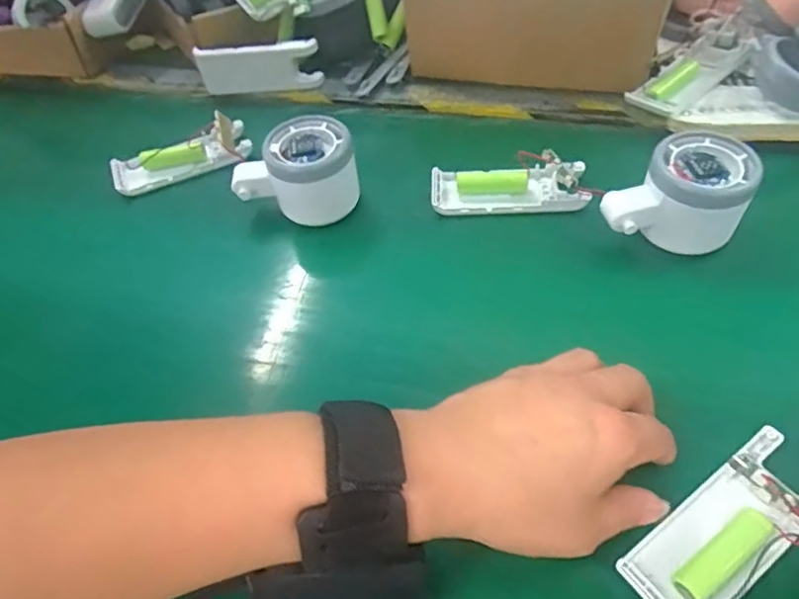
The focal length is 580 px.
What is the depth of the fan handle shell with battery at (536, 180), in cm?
39.4
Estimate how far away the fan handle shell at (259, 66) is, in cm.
48.9
